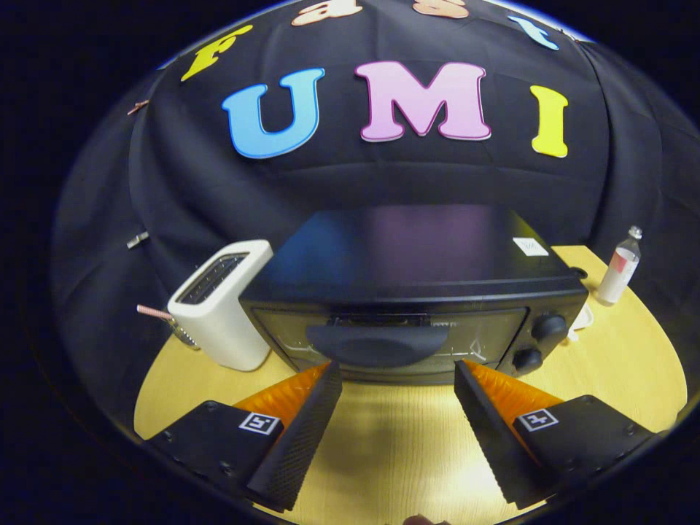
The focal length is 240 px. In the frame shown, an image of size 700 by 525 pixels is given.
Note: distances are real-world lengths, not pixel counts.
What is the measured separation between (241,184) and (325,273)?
646 mm

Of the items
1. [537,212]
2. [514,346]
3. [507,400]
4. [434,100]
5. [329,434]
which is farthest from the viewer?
[537,212]

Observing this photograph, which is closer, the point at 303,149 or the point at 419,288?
the point at 419,288

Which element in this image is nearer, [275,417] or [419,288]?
[275,417]

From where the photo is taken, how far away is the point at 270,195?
707 mm

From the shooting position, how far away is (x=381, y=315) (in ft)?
0.57

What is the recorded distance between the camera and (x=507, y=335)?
0.16 m

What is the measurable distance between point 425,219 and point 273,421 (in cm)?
28.7

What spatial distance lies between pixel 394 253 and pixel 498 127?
0.67 m

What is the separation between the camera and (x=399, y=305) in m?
0.17

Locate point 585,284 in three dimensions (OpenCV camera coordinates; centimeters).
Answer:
(49.2, 4.9, 32.1)

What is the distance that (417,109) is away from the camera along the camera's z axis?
1.724 feet

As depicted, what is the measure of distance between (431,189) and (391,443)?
70.4 centimetres

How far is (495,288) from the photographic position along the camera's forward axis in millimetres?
153

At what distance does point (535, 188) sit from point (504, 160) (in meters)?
0.17

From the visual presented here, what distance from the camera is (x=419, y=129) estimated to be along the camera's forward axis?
560 mm

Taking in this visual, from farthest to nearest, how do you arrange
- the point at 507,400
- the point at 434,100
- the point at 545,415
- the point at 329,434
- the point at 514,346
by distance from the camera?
the point at 434,100, the point at 329,434, the point at 514,346, the point at 507,400, the point at 545,415

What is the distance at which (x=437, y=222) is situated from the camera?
0.917 feet

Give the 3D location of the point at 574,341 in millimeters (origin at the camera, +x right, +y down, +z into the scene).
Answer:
(338, 141, 226)

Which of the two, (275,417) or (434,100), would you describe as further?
(434,100)

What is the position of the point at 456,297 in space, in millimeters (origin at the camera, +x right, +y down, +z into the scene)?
(74, 28, 155)

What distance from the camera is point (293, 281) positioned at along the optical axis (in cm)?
21.1

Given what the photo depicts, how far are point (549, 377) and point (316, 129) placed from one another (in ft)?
2.69
